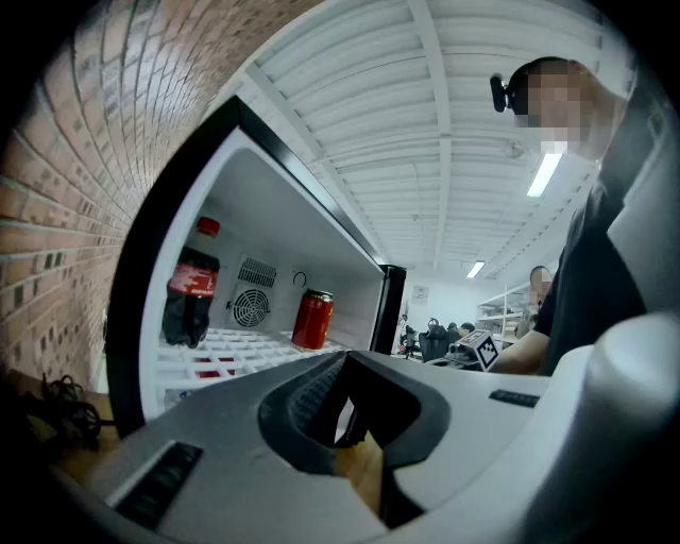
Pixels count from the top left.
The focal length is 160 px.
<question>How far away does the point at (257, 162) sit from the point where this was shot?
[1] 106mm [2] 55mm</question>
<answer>[1] 106mm</answer>
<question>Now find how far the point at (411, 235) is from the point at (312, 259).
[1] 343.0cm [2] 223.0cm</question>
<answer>[1] 343.0cm</answer>
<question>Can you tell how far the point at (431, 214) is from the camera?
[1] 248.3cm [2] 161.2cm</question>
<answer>[1] 248.3cm</answer>
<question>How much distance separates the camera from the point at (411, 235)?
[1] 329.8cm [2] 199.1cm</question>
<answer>[1] 329.8cm</answer>
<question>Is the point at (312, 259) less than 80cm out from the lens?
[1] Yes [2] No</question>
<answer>[1] Yes</answer>
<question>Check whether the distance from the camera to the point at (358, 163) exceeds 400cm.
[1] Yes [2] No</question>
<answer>[2] No</answer>
